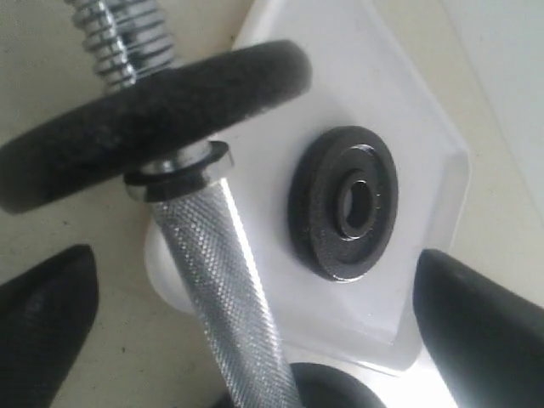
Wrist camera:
Input: How far is the surface at (x=331, y=196) from me, looking through this camera?
Output: 22.8 centimetres, roughly.
Input: Estimate how far from the lens the surface at (x=320, y=180) is.
Output: Roughly 22.0 centimetres.
Input: Which is closer: the surface at (x=128, y=275), the surface at (x=401, y=28)?
Output: The surface at (x=128, y=275) is closer to the camera.
Input: is the surface at (x=481, y=15) more distant from the lens than the surface at (x=208, y=357)
Output: yes
Input: quick q: the surface at (x=139, y=260) under 30 centimetres from the cam?
Output: yes
Input: Say how far the surface at (x=139, y=260) is from the surface at (x=320, y=180).
Output: My estimate is 9.9 centimetres.
